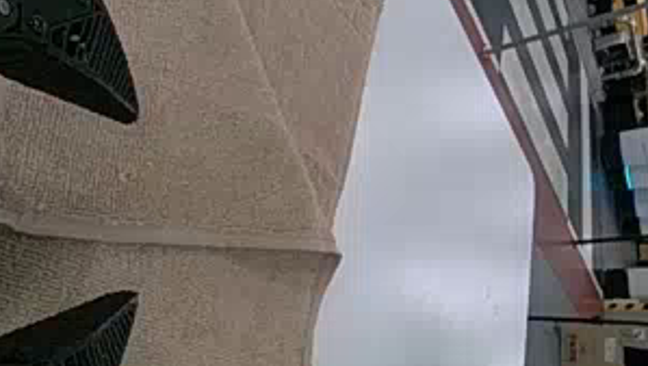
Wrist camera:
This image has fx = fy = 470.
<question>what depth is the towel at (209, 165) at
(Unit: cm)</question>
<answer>26.3 cm</answer>
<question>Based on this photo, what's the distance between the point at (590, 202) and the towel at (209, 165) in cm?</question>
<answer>704.1 cm</answer>
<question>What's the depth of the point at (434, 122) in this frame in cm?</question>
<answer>54.1 cm</answer>
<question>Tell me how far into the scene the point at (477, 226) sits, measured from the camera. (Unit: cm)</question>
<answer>61.1 cm</answer>
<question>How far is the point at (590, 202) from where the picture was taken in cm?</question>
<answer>630.7 cm</answer>
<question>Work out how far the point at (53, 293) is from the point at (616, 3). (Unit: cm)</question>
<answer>856.6 cm</answer>
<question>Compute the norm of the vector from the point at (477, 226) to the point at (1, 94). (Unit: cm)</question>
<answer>54.5 cm</answer>
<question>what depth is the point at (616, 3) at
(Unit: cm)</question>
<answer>705.6 cm</answer>
